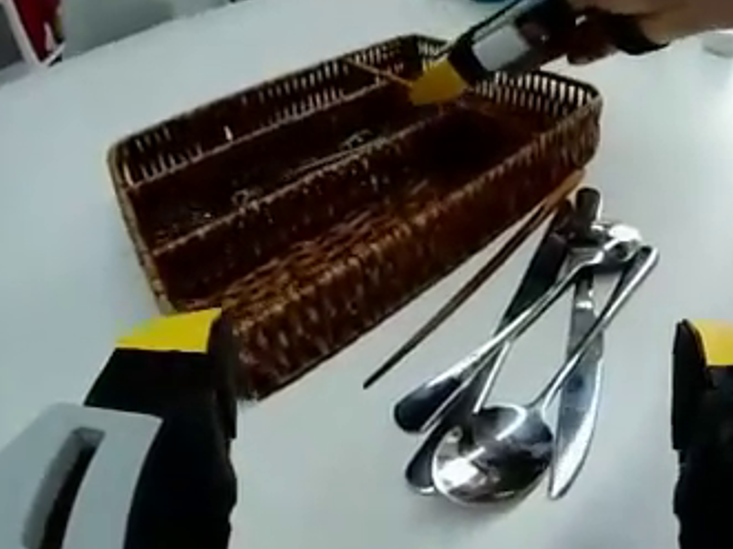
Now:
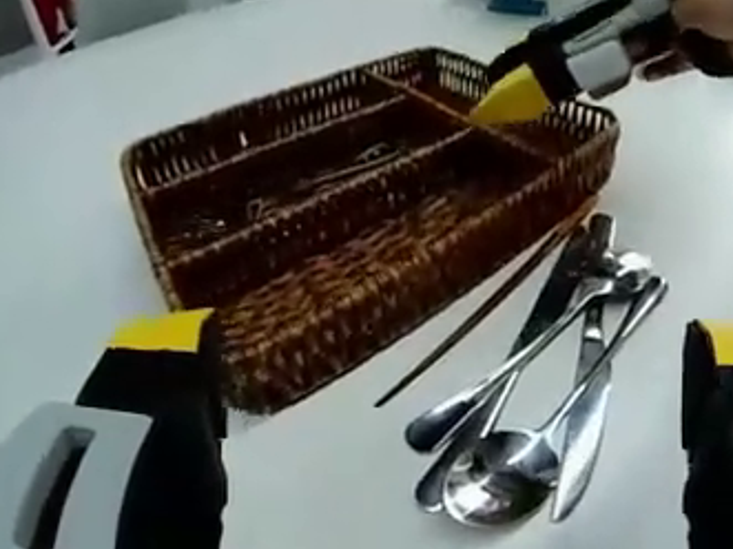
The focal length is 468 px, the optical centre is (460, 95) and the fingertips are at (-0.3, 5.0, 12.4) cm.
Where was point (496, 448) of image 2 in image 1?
[486, 423]
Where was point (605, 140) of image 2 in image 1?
[588, 114]
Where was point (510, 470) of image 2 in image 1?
[500, 444]
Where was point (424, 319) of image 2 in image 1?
[409, 298]
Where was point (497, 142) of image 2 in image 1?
[481, 120]
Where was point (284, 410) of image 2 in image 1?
[272, 394]
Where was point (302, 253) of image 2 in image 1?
[287, 239]
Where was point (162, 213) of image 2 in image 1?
[148, 206]
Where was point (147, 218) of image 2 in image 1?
[133, 210]
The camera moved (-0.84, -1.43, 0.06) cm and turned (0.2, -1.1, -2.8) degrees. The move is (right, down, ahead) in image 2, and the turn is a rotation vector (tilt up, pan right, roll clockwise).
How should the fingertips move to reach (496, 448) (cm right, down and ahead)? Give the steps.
Match in image 1: (486, 423)
Lens distortion: too large to triangulate
Estimated depth ≈ 15.5 cm
Right of the camera ≈ 1.5 cm
Down from the camera ≈ 14.8 cm
Offset = (right, down, depth) − fingertips = (1.5, 14.8, 15.5) − (-0.3, 5.0, 12.4) = (1.8, 9.8, 3.1) cm
Is that point where the fingertips would close? no
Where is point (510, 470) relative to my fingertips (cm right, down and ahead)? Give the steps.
Match in image 1: (500, 444)
Lens distortion: too large to triangulate
Estimated depth ≈ 14.2 cm
Right of the camera ≈ 2.0 cm
Down from the camera ≈ 15.0 cm
Offset = (right, down, depth) − fingertips = (2.0, 15.0, 14.2) − (-0.3, 5.0, 12.4) = (2.3, 10.0, 1.8) cm
Is that point where the fingertips would close? no
